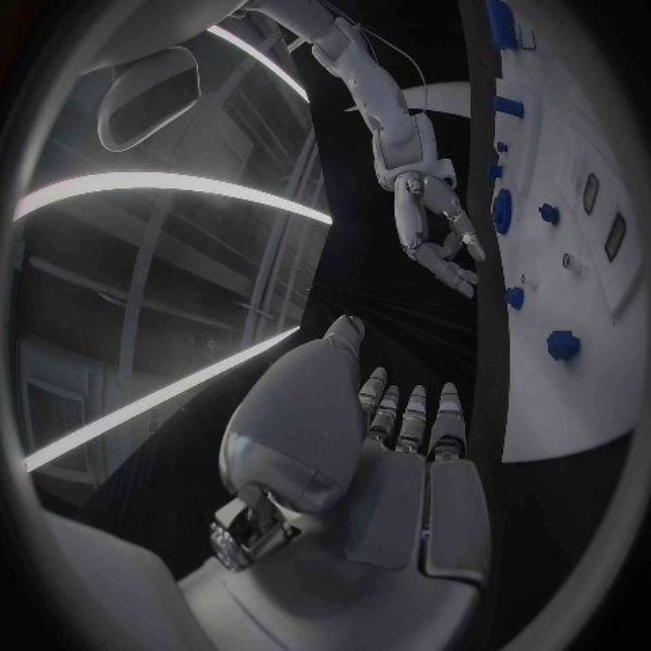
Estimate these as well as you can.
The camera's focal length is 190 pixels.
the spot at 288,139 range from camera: 2.12 m.
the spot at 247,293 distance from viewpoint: 2.17 m.
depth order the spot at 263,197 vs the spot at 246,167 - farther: The spot at 246,167.
